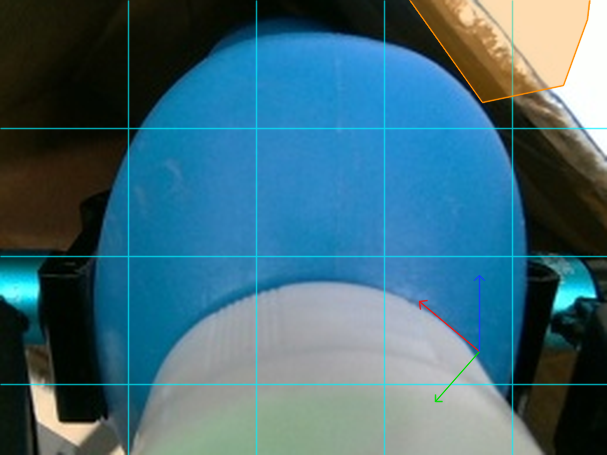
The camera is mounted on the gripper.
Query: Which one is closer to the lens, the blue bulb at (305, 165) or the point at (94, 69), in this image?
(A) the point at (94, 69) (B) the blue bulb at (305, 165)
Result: B
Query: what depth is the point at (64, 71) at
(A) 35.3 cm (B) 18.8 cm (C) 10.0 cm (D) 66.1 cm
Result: B
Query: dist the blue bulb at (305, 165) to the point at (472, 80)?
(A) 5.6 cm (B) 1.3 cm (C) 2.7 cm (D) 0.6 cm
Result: C
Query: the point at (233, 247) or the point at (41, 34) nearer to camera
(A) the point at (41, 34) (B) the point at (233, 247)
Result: B
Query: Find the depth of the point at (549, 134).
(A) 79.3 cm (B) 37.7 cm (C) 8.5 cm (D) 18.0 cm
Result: C
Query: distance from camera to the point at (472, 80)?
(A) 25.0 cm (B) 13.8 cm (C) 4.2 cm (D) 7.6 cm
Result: D
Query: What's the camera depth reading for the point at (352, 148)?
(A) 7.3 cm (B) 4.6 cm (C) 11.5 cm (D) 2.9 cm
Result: A
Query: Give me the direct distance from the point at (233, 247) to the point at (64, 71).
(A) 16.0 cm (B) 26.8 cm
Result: A
